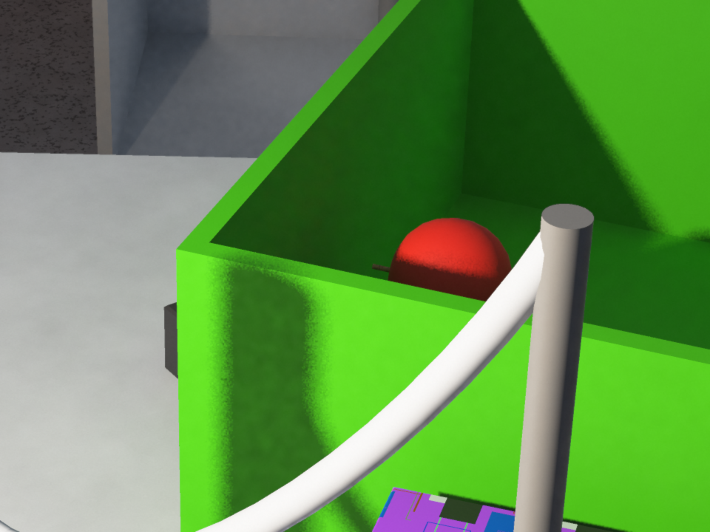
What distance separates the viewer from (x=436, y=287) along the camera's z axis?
3.101ft

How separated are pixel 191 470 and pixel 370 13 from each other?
1.260 m

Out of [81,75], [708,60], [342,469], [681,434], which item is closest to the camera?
[342,469]

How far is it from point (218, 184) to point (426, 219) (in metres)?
0.146

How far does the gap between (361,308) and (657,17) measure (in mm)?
392

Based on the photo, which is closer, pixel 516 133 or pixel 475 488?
pixel 475 488

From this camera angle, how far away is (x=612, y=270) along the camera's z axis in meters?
1.169

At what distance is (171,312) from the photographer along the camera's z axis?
1048 millimetres

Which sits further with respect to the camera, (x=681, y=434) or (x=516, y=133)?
(x=516, y=133)

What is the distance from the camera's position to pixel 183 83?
2.017m

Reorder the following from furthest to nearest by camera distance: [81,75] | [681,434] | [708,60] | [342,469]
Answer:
[81,75]
[708,60]
[681,434]
[342,469]

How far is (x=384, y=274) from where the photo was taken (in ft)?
3.665

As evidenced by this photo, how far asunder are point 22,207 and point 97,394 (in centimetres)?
20.4

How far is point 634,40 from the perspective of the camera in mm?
1156

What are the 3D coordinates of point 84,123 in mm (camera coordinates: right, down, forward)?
(-443, -234, 3361)

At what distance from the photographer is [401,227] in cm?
113.1

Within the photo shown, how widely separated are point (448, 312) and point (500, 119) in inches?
16.31

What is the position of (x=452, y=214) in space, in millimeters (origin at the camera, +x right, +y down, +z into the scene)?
(58, -31, 1220)

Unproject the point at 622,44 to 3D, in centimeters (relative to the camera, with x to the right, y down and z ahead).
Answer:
(15.1, -12.5, 116.0)

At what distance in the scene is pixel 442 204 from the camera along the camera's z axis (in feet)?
3.956

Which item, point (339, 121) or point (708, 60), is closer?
point (339, 121)

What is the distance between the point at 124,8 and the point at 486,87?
767mm

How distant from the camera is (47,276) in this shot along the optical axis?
115.0cm
